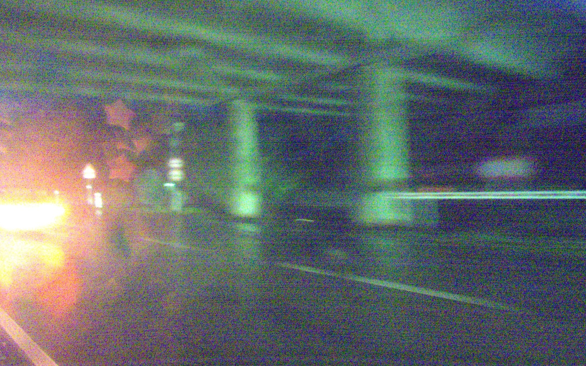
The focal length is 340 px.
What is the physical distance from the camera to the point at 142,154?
1440 inches

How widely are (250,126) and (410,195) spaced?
27.3ft

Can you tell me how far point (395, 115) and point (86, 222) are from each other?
9874 mm

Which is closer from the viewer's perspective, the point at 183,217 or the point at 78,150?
the point at 183,217

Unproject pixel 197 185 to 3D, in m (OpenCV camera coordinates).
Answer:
(-6.95, 0.15, 24.72)

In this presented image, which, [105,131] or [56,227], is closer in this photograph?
[56,227]

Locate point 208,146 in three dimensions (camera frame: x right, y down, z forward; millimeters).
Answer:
(-7513, -3148, 30054)

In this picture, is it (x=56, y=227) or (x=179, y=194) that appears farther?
(x=179, y=194)

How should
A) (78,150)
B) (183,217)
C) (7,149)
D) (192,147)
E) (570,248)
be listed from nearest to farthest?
(570,248) → (183,217) → (192,147) → (78,150) → (7,149)

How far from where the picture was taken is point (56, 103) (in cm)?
5169

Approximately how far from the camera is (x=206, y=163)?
83.4ft

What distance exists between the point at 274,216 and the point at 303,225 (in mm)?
3820

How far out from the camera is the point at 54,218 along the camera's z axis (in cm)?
887

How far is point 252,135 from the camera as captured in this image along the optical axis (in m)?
15.8

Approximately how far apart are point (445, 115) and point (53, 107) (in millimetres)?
47404

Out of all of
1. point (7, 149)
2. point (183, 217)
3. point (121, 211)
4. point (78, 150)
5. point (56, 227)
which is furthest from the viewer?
point (7, 149)

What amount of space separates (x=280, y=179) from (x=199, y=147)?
1204cm

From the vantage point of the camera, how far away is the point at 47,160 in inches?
1547

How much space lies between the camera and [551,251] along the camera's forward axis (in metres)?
7.43

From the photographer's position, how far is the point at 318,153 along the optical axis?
79.6ft

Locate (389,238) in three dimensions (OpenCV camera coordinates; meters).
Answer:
(2.62, 1.47, 9.49)

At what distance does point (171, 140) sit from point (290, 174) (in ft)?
50.9

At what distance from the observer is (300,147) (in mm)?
26114
